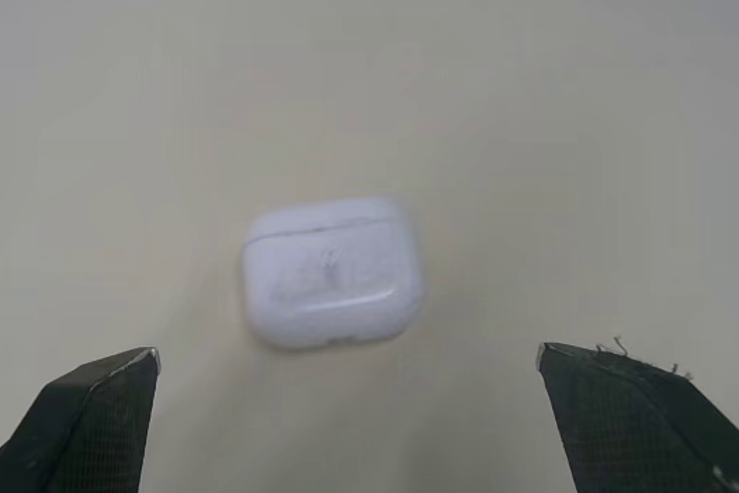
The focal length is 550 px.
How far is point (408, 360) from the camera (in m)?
0.148
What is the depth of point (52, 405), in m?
0.070
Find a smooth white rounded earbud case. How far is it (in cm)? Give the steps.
Location: (330, 267)
Edges: (244, 283), (419, 262)
Size in the image = sqrt((419 - 244)^2 + (283 - 262)^2) = 176 px
Actual size: about 4.7 cm
Depth = focal length * actual size / size in the image = 550 * 4.7 / 176 = 14.7 cm
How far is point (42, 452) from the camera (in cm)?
6.2
